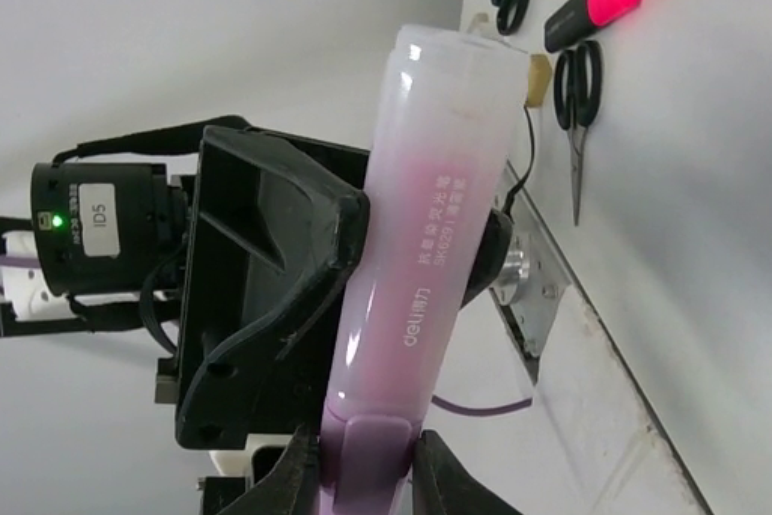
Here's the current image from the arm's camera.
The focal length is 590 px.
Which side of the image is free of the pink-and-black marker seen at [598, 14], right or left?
left

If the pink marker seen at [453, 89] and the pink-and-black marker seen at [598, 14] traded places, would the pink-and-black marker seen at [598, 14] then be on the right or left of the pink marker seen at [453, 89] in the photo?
left

